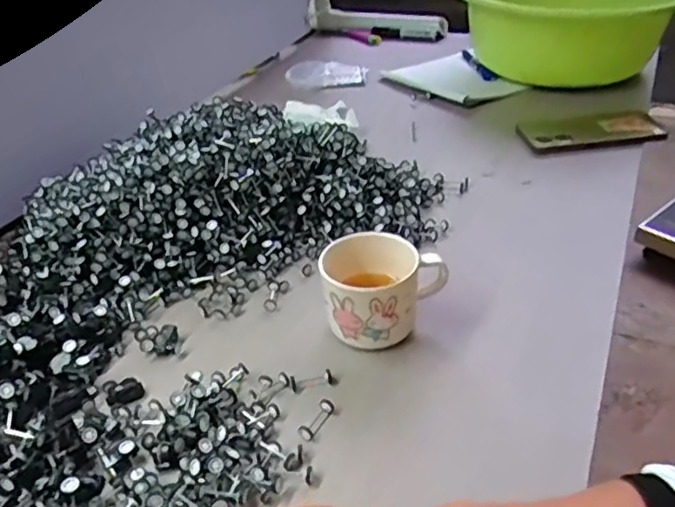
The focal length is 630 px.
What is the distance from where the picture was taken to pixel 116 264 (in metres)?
0.55

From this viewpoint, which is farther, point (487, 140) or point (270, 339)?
point (487, 140)

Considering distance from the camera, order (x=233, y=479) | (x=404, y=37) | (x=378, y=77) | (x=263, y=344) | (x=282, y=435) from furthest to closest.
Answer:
1. (x=404, y=37)
2. (x=378, y=77)
3. (x=263, y=344)
4. (x=282, y=435)
5. (x=233, y=479)

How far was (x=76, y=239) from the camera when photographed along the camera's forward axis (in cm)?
54.5

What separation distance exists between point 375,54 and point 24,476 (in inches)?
34.75

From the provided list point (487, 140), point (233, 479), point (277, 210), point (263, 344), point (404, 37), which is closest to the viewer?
point (233, 479)

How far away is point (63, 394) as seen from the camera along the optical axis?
1.477ft

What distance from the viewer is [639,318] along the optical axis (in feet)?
4.87

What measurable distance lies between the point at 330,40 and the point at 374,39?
0.09 m

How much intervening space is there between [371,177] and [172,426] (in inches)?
12.56

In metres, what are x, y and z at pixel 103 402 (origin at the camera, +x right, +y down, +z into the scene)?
(-0.167, 0.106, 0.451)

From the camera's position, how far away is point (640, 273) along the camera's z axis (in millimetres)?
1596

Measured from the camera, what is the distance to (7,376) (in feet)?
1.44

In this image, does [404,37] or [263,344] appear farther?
[404,37]

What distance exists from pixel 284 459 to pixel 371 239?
7.23 inches

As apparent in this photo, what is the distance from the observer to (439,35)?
105.9 cm

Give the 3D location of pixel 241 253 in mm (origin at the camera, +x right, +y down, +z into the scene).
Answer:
(-87, 0, 571)

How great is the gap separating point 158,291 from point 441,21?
0.74m

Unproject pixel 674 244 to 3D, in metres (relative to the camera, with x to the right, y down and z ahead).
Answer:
(0.858, -0.023, 1.610)

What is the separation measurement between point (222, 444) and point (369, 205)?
0.29m

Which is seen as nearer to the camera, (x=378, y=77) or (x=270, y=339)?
(x=270, y=339)

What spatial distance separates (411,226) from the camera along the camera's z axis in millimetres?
590

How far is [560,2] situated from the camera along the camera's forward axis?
938mm
